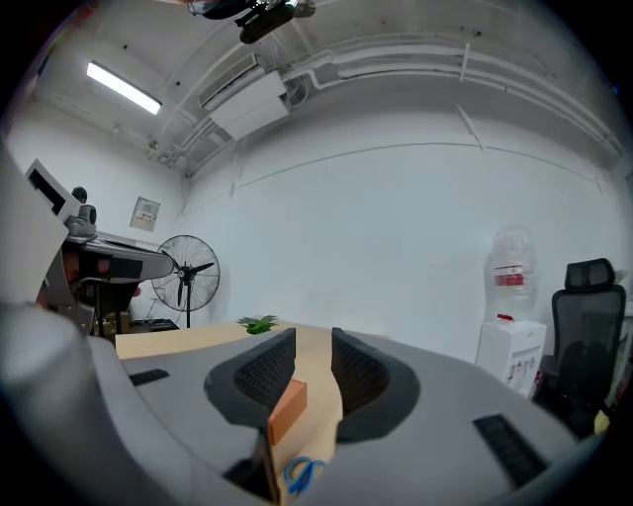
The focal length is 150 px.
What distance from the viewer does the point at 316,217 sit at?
1093 mm

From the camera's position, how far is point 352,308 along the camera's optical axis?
893 mm

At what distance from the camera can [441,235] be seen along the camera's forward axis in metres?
0.746

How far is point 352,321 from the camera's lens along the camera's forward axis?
0.879 m

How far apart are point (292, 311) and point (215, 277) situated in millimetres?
870

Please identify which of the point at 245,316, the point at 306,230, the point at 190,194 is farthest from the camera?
the point at 190,194

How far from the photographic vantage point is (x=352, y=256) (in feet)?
3.103

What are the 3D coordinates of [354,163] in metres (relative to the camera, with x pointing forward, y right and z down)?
(1.044, 0.298, -0.731)

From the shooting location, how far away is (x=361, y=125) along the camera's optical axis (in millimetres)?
1079

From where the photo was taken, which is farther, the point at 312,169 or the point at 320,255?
the point at 312,169

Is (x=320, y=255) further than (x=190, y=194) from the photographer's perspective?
No

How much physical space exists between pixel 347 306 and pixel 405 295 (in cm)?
35.4

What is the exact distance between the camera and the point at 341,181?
106.1cm

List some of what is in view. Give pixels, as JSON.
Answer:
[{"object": "scissors", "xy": [302, 473]}, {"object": "container", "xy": [287, 407]}]

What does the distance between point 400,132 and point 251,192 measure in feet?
4.969

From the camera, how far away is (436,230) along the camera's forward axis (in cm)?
76.1

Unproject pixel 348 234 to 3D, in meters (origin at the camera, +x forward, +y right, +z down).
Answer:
(0.977, 0.213, -0.145)

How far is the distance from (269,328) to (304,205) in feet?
3.025
